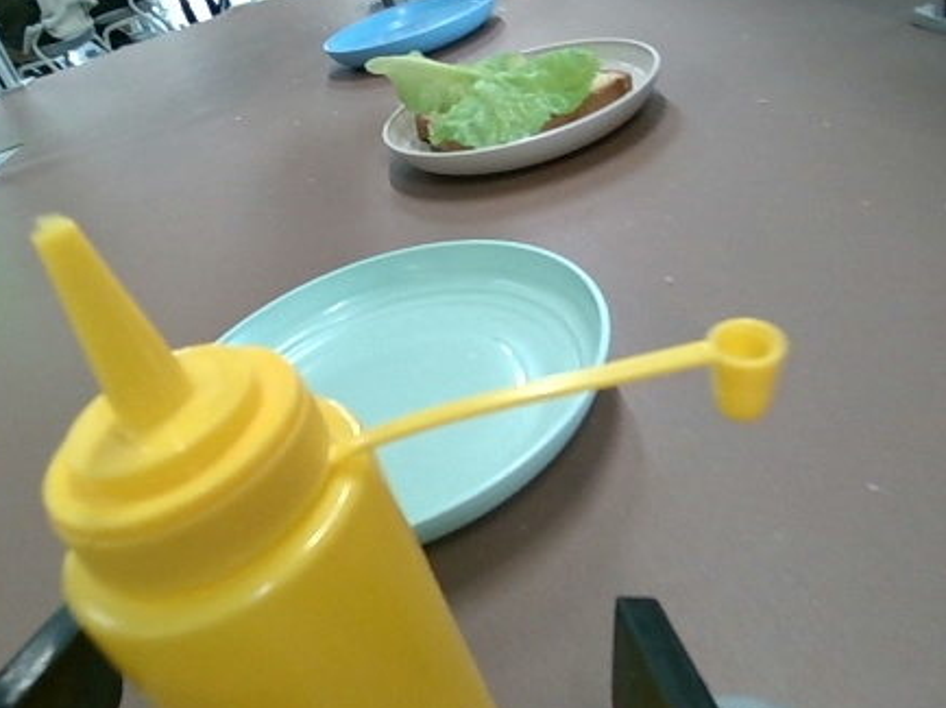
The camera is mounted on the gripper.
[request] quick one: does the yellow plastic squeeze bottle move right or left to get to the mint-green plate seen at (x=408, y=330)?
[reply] right
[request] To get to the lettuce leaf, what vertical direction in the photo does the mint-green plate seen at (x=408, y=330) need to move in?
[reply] up
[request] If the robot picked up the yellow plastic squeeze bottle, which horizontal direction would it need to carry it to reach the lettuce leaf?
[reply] right
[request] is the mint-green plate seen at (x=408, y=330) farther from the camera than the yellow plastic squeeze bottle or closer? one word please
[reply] farther
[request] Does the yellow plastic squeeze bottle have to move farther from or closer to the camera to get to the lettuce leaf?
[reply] farther
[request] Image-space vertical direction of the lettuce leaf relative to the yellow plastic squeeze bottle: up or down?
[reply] up
